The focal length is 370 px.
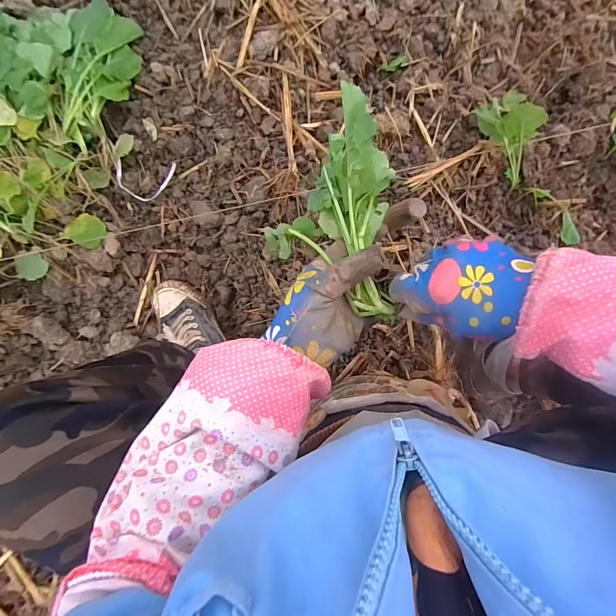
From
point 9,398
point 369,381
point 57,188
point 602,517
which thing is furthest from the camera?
point 57,188

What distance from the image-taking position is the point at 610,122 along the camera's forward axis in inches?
22.27

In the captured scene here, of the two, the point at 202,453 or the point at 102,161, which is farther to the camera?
the point at 102,161

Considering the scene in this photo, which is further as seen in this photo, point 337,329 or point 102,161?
point 102,161

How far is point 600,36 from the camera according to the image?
55.7cm

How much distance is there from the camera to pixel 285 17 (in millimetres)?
534

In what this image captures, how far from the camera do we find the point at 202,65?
0.558 metres

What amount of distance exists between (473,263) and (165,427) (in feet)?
0.802

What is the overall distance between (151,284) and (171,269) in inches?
1.67

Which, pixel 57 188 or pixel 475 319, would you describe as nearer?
pixel 475 319

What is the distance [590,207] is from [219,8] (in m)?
0.671

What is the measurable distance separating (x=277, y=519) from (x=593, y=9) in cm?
82.2

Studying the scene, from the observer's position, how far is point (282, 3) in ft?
1.745

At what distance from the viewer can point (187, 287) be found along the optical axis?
62.0cm

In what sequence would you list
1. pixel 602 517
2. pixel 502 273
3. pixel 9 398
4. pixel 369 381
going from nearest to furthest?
1. pixel 602 517
2. pixel 502 273
3. pixel 9 398
4. pixel 369 381

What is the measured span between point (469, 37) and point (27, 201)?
2.297 feet

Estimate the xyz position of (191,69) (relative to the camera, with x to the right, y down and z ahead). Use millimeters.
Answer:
(-176, -363, 564)

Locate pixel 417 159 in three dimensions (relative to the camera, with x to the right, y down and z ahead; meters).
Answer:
(0.170, -0.229, 0.563)

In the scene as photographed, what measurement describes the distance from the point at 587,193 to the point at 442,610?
70.1cm

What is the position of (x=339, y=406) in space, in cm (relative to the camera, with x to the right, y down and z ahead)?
(3.9, 12.0, 44.9)

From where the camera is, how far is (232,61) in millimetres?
547

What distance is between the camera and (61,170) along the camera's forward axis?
557 millimetres

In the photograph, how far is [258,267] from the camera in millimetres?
580
